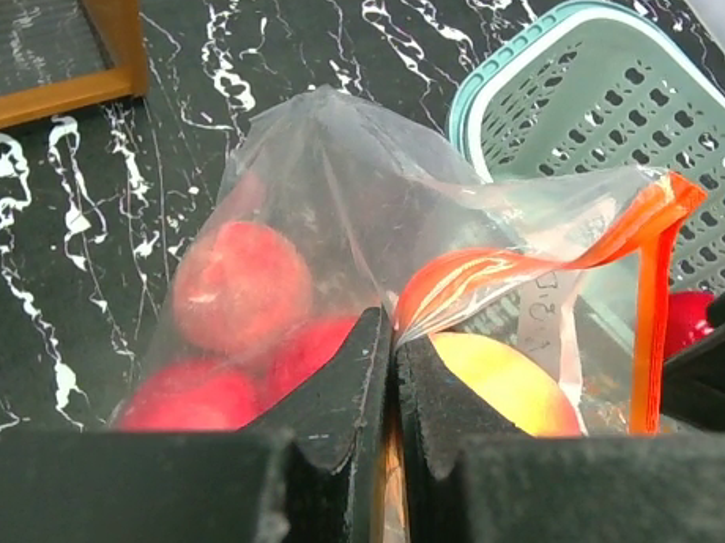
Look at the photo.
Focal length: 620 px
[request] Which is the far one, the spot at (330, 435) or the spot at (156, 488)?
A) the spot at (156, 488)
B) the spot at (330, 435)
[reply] B
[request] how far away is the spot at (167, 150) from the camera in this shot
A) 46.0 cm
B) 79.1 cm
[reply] A
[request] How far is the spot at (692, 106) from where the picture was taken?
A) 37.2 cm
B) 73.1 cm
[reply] A
